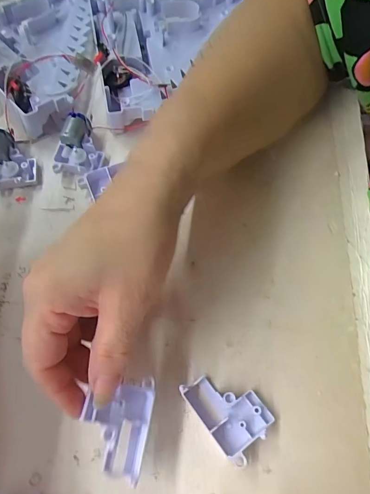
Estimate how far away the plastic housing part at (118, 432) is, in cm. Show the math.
Edge pixels: (152, 378), (130, 483)
Actual size ≈ 5.8 cm
Size in the image = √((152 − 130)² + (483 − 378)²) = 107 px
Focal length ≈ 360 px
Depth = focal length × actual size / size in the image = 360 × 5.8 / 107 = 19.5 cm
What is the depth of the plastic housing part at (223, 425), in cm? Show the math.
Edge pixels: (185, 385), (244, 465)
Actual size ≈ 5.9 cm
Size in the image = √((244 − 185)² + (465 − 385)²) = 99 px
Depth = focal length × actual size / size in the image = 360 × 5.9 / 99 = 21.5 cm
